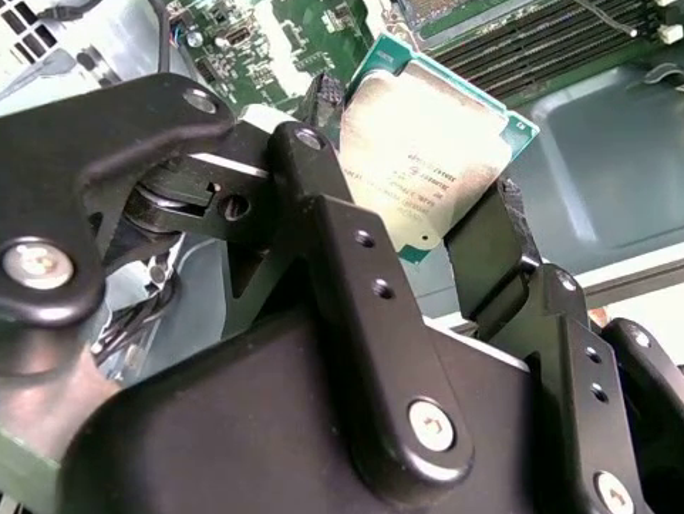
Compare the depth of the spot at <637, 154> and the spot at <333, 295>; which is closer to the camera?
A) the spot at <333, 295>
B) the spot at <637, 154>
A
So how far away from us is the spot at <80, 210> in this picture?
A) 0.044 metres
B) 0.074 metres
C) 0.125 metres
B
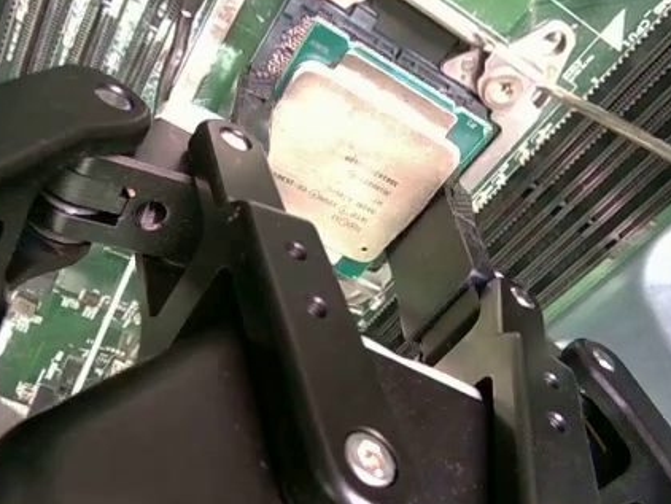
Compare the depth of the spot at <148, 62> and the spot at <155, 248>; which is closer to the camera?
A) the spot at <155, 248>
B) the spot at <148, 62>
A
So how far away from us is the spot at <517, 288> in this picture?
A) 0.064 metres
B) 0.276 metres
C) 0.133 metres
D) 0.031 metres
C
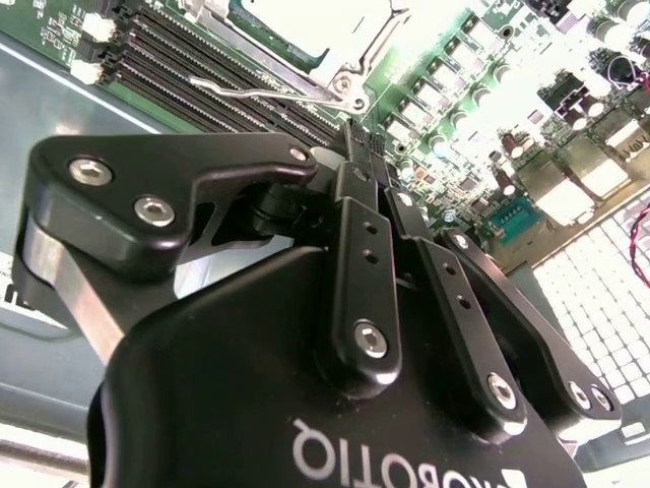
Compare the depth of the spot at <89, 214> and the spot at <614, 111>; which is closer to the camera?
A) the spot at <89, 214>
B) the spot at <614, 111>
A
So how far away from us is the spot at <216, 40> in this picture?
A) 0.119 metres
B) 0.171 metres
B
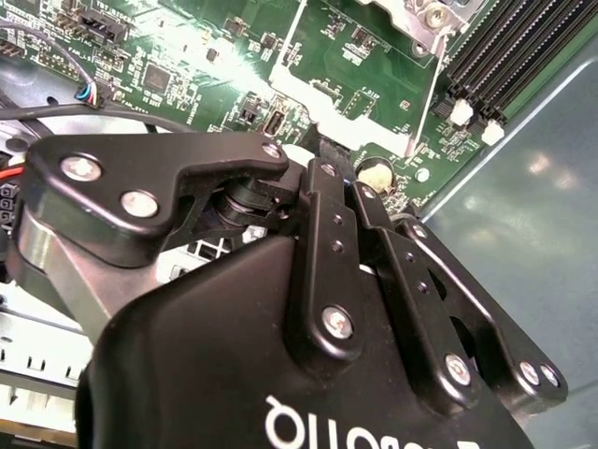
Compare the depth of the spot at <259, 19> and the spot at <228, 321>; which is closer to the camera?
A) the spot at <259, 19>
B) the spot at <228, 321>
B
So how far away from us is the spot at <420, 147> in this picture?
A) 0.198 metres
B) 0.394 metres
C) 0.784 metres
A
